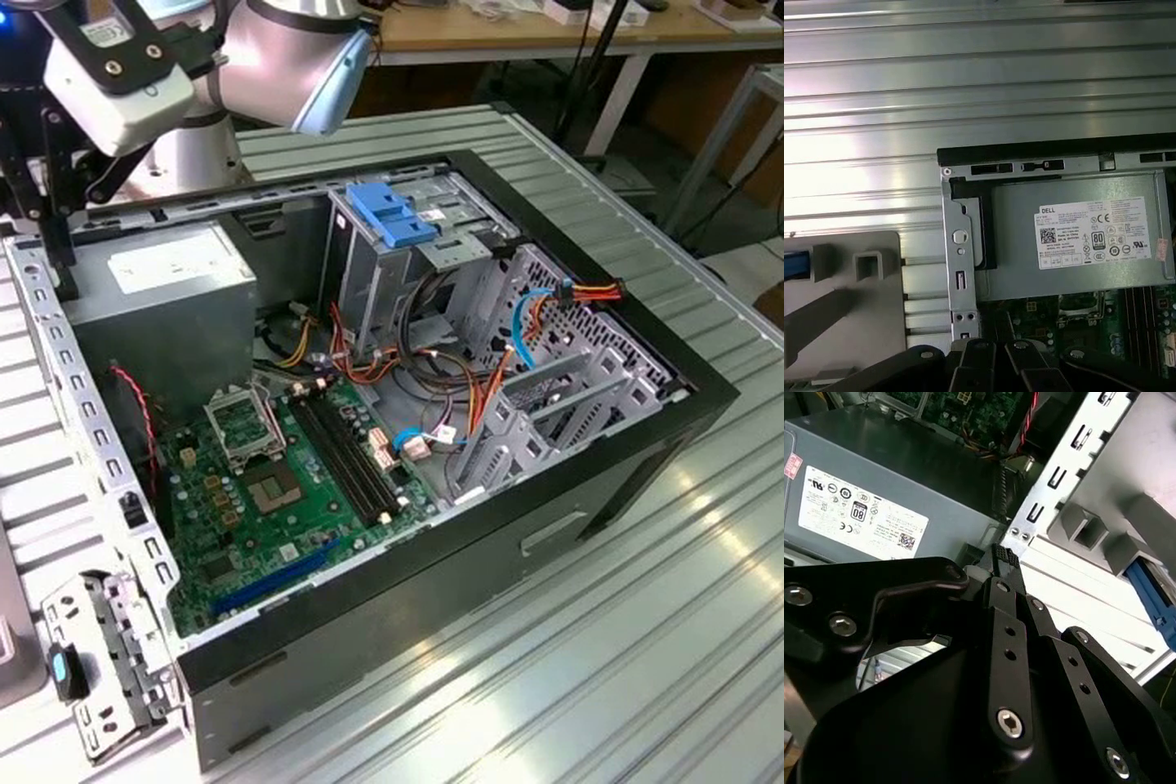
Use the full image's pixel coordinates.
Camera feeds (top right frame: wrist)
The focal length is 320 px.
Relative to the camera, the grey power supply seen at x=1080, y=237 sits at a depth of 22 cm.
Between the spot at pixel x=1050, y=188 and the spot at pixel x=837, y=269, the more distant from the lens is the spot at pixel x=837, y=269.
The grey plastic fixture seen at x=879, y=342 has a depth from the camera of 36 cm.
Going straight from the grey plastic fixture seen at x=879, y=342 to the grey power supply seen at x=1080, y=237 covers 26 cm.
The picture puts the spot at pixel x=1010, y=140 at a depth of 38 cm.
The distance between the lens and the spot at pixel x=814, y=31 is 38 cm.
The range from the camera to the spot at pixel x=1138, y=71 is 40 cm.
